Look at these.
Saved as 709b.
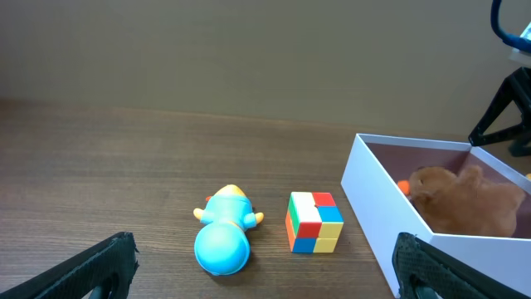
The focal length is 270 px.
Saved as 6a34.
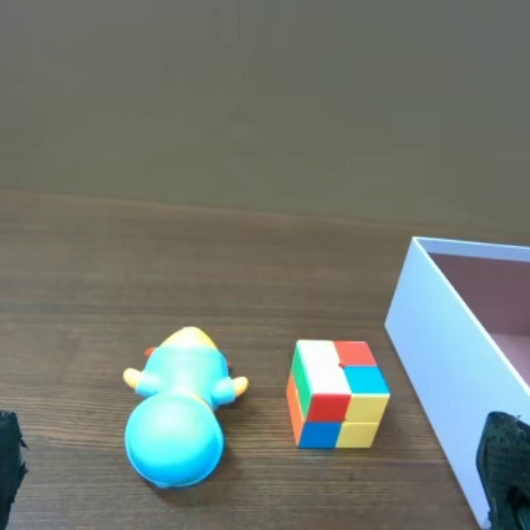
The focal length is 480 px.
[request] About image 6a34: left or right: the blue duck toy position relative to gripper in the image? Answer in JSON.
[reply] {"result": "left"}
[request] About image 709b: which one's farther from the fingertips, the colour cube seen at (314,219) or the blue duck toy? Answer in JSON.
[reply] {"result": "colour cube"}
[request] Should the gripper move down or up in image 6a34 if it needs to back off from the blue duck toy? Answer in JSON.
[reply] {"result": "up"}
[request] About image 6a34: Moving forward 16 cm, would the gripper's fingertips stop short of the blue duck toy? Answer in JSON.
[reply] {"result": false}
